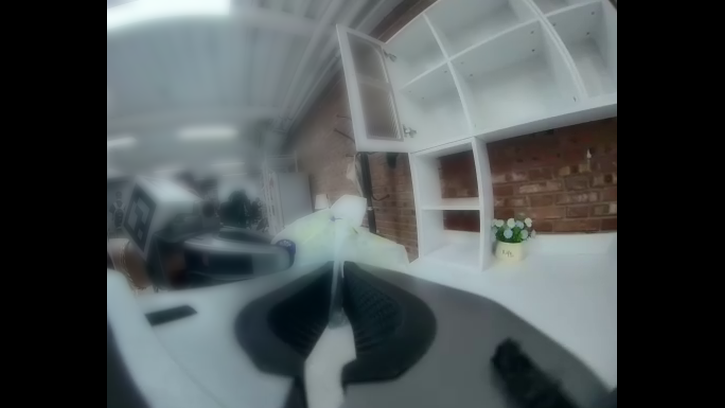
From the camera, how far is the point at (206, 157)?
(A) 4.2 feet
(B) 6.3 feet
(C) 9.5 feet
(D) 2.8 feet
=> (C) 9.5 feet
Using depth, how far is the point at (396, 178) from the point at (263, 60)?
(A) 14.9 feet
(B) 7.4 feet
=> (B) 7.4 feet
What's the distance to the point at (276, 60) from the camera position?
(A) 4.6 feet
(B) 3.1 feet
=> (A) 4.6 feet
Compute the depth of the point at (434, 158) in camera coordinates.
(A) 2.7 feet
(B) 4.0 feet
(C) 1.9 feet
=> (A) 2.7 feet
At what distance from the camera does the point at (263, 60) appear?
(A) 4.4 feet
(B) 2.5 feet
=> (A) 4.4 feet
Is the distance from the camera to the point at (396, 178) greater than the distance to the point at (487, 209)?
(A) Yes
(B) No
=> (A) Yes
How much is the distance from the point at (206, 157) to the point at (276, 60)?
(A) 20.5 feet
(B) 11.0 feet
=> (B) 11.0 feet
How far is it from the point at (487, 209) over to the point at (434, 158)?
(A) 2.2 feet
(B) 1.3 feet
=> (B) 1.3 feet
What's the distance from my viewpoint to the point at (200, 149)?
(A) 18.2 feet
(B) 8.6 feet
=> (B) 8.6 feet
